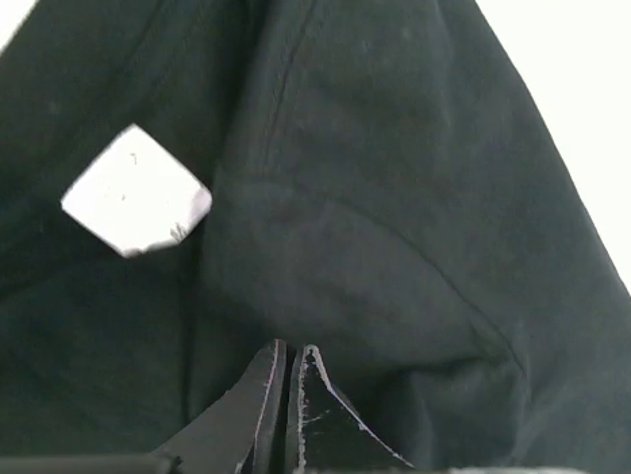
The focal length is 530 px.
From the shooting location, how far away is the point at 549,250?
0.789 feet

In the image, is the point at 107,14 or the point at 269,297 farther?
the point at 269,297

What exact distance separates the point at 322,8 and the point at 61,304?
4.29 inches

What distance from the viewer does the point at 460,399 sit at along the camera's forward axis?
235mm

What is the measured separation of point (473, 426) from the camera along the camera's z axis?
24.3 centimetres

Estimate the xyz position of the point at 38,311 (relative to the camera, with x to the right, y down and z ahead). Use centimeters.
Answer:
(-7.5, 2.0, 14.1)

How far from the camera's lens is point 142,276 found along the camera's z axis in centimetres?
15.5

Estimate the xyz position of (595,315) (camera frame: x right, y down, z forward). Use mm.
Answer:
(149, 42, 275)

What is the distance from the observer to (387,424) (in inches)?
8.77

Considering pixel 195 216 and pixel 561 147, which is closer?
pixel 195 216

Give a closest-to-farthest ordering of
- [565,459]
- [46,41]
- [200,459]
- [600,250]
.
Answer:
[200,459] → [46,41] → [600,250] → [565,459]

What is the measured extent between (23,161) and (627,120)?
9.97 inches

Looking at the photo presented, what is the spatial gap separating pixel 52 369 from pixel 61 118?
0.068 meters

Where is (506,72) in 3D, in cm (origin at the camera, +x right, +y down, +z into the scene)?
(7.0, -6.0, 19.6)

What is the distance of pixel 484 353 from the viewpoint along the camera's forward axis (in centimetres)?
23.9

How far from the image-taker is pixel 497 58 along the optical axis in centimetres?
19.2

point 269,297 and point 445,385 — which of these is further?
point 445,385

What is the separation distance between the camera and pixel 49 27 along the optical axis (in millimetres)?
124

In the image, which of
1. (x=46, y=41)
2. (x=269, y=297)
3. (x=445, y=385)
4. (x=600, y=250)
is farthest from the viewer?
(x=600, y=250)

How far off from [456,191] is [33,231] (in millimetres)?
143

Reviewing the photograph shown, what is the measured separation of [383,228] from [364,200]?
15 millimetres

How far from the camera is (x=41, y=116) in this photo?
0.417ft

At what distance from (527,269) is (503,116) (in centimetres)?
7.6
